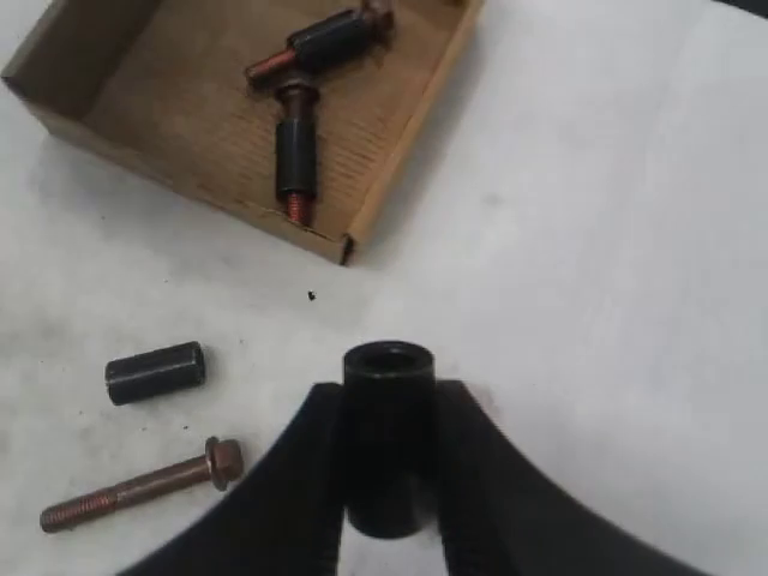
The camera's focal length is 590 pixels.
Seen from the camera, the offset of the brown bolt at (220, 467) from the short black metal sleeve at (166, 371) is 22 mm right, 35 mm down and 6 mm back.
Considering only the image's vertical axis, the way the brown bolt lies from the cardboard box at (137, 81) is down.
To be horizontally centred in the photo, the cardboard box at (137, 81) would need to move right.
